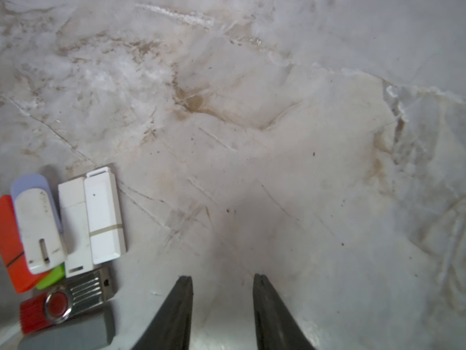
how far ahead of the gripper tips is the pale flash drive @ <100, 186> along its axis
4.7 centimeters
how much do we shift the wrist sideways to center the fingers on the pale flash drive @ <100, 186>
left 8.1 centimeters
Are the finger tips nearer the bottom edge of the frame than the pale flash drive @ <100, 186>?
yes
